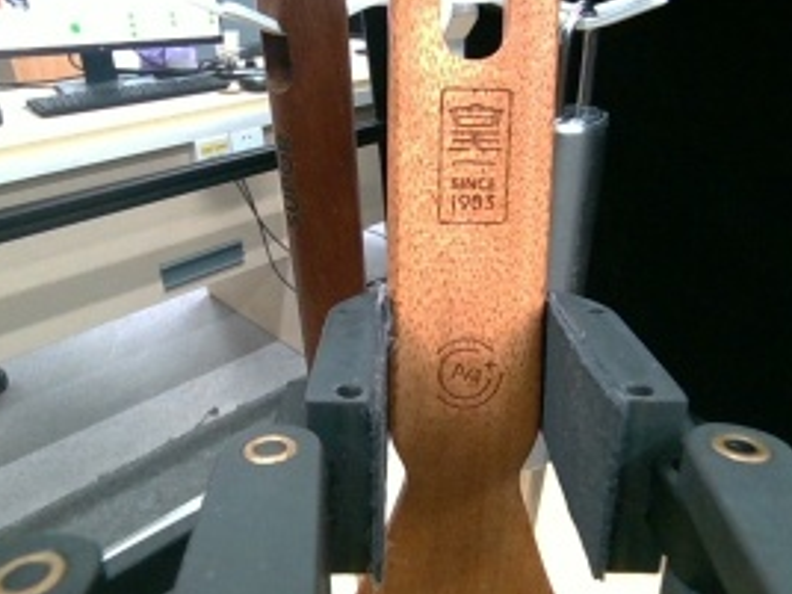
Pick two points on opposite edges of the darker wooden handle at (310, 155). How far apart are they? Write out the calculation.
Physical size ≈ 1.6 cm
Edge pixels: (280, 159), (356, 149)
Size in pixels = √((356 − 280)² + (159 − 149)²) = 77 px
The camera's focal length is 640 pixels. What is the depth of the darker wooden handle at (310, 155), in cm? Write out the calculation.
Distance from the camera = focal length × physical size ÷ size in pixels = 640 × 1.6 ÷ 77 = 13.3 cm
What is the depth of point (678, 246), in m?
1.083
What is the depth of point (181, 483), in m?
1.411
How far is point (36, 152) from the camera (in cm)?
115.7
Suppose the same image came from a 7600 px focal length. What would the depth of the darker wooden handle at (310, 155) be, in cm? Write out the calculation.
Distance from the camera = focal length × physical size ÷ size in pixels = 7600 × 1.6 ÷ 77 = 157.9 cm
